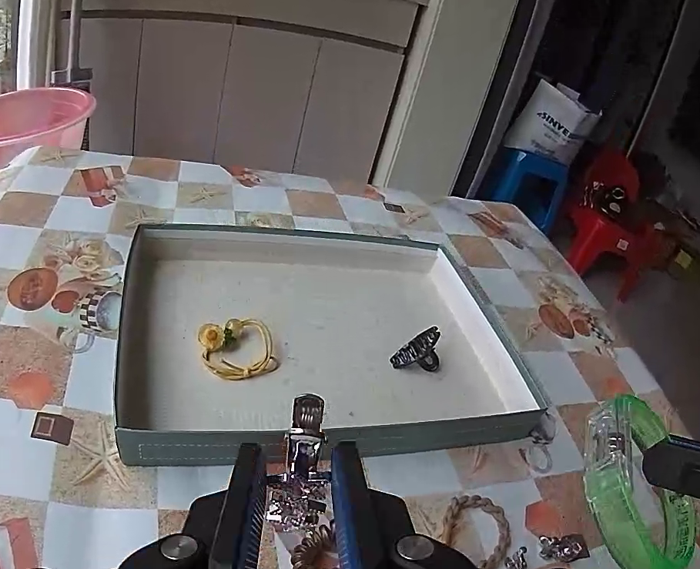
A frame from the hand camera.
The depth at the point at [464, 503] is 27.3 cm.
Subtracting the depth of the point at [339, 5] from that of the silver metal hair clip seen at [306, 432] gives -120.7 cm.
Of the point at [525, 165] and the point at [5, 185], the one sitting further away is the point at [525, 165].
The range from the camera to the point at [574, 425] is 36.7 cm.
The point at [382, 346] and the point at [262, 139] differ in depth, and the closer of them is the point at [382, 346].
